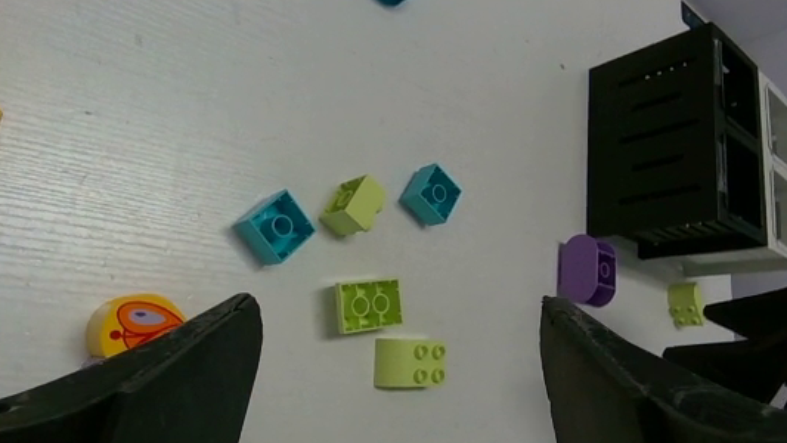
<question>Which side of the frame must the orange rounded lego near 126,322 be shifted toward so it is in line with the gripper?</question>
<answer>Right</answer>
<question>If the camera-carrying gripper advances 3.5 cm, do the fingertips stop short of the point even with the orange rounded lego near 126,322?</question>
<answer>Yes</answer>
